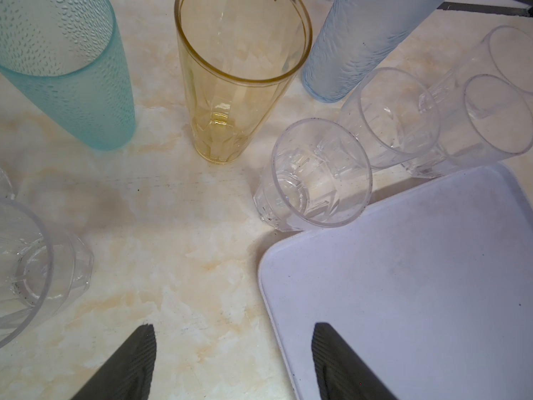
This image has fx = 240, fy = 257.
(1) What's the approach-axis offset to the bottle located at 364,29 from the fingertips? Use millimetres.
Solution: 196 mm.
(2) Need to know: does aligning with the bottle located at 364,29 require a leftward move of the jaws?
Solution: Nope.
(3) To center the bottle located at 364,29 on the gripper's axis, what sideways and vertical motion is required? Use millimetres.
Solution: 123 mm to the right, then 123 mm up.
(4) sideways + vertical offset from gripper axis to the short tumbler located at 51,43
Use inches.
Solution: 5.3 in to the left, then 4.3 in up.
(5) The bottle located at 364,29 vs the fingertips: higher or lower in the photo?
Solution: Higher.
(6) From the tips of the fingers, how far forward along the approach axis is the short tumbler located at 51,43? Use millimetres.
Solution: 153 mm.
